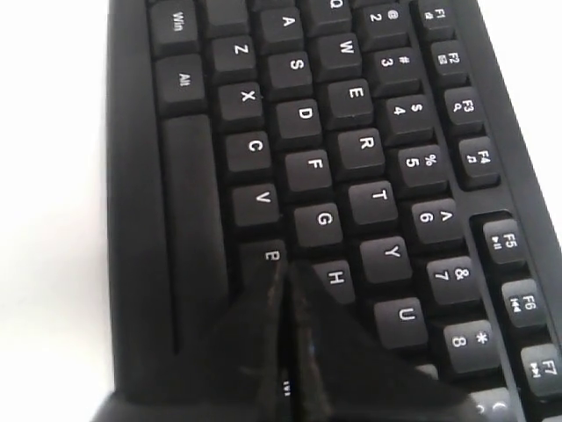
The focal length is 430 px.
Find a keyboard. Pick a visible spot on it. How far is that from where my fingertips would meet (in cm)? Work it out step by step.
Where the fingertips would meet: at (285, 315), depth ≈ 12.0 cm
Keyboard: at (340, 135), depth ≈ 14.8 cm
Ahead = object depth - fingertip depth = 14.8 - 12.0 = 2.8 cm
Right of the fingertips ≈ 1.9 cm
Down from the fingertips ≈ -5.3 cm
Total distance = √(ahead² + right² + down²) = √(2.8² + 1.9² + (-5.3)²) = 6.3 cm
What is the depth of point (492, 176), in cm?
14.5
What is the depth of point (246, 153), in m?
0.147
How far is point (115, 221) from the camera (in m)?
0.146
